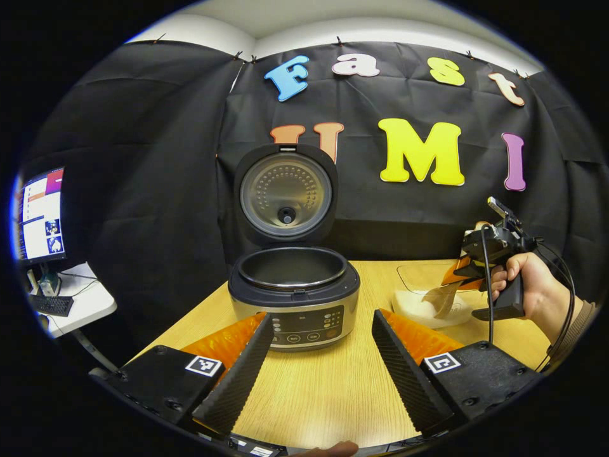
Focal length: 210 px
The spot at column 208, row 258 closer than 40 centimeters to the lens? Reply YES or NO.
NO
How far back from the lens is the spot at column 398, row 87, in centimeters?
It's roughly 56.2 centimeters from the lens.
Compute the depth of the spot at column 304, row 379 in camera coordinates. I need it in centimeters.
Around 20.5 centimeters.
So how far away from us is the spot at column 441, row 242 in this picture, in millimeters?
Its depth is about 656 millimeters.
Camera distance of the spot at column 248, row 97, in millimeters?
It's roughly 809 millimeters from the lens.
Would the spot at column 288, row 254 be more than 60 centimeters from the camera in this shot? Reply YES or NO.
NO
